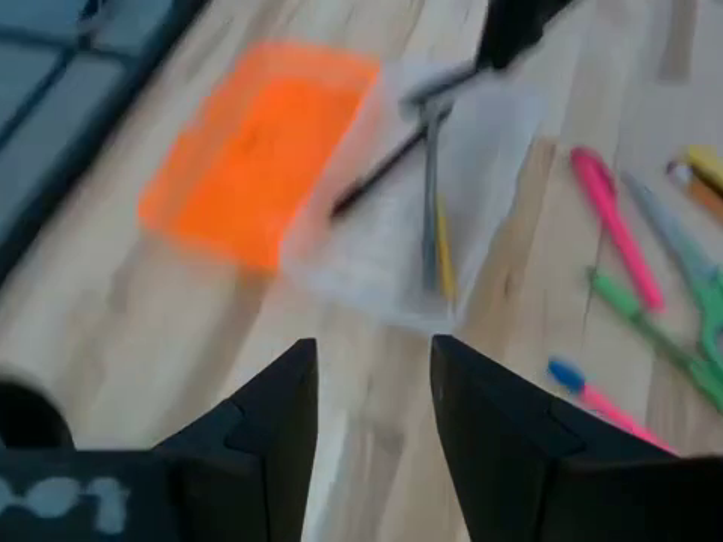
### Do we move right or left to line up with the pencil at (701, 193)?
Right, that's it.

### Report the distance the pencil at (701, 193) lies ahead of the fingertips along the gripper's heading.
0.255 metres from the fingertips.

